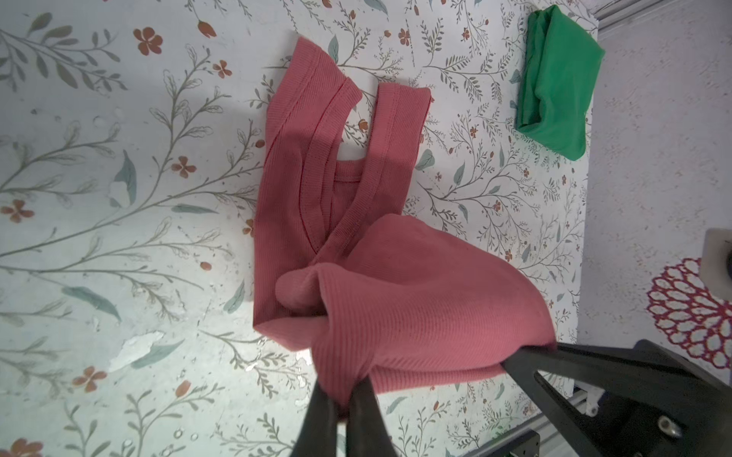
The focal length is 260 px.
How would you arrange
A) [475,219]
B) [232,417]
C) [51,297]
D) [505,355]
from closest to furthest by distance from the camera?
1. [505,355]
2. [51,297]
3. [232,417]
4. [475,219]

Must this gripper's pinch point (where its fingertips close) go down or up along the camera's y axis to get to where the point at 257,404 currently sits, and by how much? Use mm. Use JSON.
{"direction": "down", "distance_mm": 88}

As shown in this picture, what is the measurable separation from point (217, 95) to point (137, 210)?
96 millimetres

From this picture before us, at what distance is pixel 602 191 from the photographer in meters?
0.541

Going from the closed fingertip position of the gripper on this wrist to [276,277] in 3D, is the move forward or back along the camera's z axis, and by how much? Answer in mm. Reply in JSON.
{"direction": "forward", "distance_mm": 112}

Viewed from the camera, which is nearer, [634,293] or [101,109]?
[101,109]

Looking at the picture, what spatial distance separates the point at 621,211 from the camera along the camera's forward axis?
51.3 centimetres

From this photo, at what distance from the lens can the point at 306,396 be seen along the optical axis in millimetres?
234

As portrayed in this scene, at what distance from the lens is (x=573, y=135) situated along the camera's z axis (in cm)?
39.6

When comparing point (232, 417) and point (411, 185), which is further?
point (411, 185)

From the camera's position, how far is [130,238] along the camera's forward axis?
0.561 ft

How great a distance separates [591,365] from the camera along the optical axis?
0.130m

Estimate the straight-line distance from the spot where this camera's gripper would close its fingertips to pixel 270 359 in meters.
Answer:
0.149

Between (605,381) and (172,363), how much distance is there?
26.0 cm

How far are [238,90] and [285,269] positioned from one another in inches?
5.39

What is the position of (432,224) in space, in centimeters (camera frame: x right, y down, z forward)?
(10.4, -0.2, 30.4)

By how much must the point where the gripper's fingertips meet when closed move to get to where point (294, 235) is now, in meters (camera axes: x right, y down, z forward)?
(-0.041, -0.044, 0.117)

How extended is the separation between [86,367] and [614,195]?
0.817 m

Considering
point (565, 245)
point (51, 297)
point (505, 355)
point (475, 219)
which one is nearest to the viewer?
point (505, 355)

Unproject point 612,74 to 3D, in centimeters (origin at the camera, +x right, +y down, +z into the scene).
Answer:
(56.6, -30.1, 53.9)

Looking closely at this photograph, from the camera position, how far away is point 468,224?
33.7cm

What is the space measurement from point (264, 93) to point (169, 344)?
0.629ft

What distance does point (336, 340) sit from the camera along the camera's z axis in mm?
79

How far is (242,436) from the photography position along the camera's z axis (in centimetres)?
20.8

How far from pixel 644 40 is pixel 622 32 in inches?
1.77

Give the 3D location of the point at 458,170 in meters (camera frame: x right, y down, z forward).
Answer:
(0.144, -0.067, 0.325)
